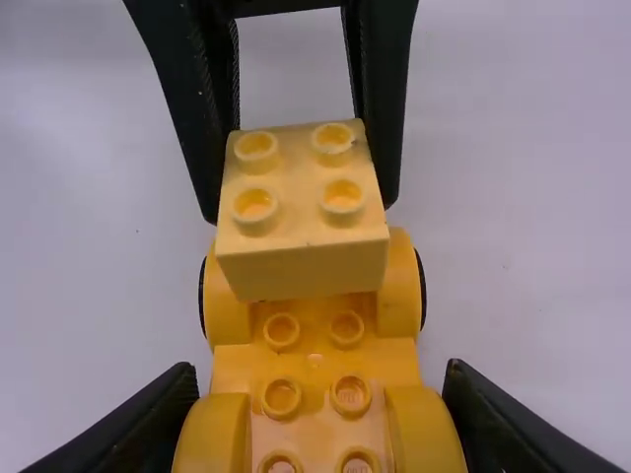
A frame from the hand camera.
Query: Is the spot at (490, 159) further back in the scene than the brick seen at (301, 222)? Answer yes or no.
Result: yes
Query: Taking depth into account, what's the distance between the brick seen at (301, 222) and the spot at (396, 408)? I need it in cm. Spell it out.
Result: four centimetres
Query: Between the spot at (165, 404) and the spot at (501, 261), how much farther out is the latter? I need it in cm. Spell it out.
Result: six centimetres
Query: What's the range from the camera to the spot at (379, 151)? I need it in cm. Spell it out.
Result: eight centimetres
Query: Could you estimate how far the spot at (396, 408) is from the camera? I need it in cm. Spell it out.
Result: eight centimetres
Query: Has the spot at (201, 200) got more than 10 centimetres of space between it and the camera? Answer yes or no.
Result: no
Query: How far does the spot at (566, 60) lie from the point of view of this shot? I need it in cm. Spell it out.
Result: twenty-three centimetres
